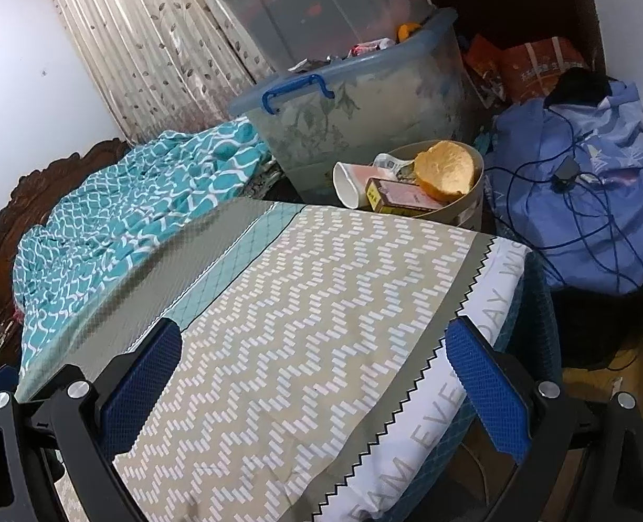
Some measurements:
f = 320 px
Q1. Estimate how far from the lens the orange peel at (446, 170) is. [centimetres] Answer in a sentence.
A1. The range from the camera to the orange peel at (446, 170) is 41.5 cm.

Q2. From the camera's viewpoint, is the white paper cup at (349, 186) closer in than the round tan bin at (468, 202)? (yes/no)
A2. No.

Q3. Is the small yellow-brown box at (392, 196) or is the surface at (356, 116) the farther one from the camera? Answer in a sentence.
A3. Given the small yellow-brown box at (392, 196) and the surface at (356, 116), the farther one from the lens is the surface at (356, 116).

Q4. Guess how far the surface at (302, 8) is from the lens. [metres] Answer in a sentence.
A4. The camera sees the surface at (302, 8) at a depth of 0.483 m.

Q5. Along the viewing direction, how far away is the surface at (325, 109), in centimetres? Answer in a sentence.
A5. The distance from the camera to the surface at (325, 109) is 56.7 cm.

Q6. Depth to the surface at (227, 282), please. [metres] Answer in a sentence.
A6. Looking through the camera, the surface at (227, 282) is about 0.452 m away.

